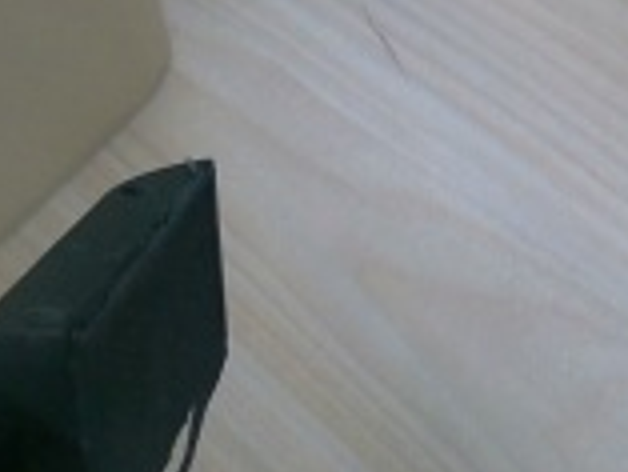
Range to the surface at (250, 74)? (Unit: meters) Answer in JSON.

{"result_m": 0.233}

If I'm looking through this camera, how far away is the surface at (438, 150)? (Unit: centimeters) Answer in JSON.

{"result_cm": 22.0}

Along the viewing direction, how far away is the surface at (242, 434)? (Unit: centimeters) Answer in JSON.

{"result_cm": 19.4}

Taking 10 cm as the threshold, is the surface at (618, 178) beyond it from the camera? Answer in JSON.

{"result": true}

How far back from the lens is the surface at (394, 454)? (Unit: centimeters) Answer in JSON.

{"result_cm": 19.0}

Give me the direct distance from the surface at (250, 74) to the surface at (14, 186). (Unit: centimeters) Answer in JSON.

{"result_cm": 6.4}

